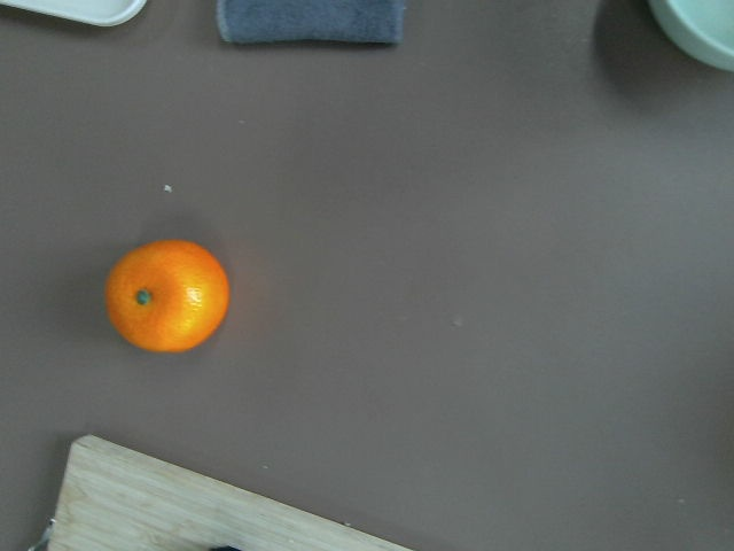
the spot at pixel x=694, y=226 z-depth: 0.326 meters
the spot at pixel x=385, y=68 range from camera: 0.353 meters
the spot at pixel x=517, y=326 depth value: 0.341 meters
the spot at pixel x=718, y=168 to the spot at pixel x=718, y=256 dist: 0.054 meters
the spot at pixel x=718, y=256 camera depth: 0.324 meters
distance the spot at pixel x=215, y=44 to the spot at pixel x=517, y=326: 0.283 meters
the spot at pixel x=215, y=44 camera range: 0.371 meters
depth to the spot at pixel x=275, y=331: 0.364 meters
